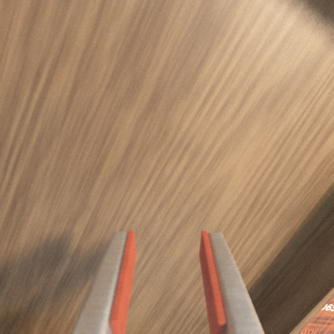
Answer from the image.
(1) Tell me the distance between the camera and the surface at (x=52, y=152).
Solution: about 0.110 m
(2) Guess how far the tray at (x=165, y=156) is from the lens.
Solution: about 0.121 m
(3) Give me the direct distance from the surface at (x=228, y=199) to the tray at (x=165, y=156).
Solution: about 0.047 m
